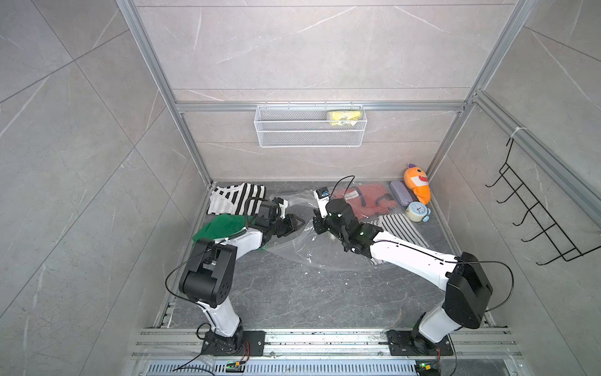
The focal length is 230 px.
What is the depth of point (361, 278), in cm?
89.3
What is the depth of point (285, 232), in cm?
85.4
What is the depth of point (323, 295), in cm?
85.4
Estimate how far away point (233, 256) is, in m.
0.499
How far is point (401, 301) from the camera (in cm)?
84.1
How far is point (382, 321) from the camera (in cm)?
79.6
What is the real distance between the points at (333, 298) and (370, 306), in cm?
13.4
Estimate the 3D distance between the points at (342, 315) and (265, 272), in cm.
33.1
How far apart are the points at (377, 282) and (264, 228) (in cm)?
49.5
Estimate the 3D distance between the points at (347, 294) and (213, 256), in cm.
54.0
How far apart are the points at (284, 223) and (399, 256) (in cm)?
43.5
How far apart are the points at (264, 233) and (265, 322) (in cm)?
33.9
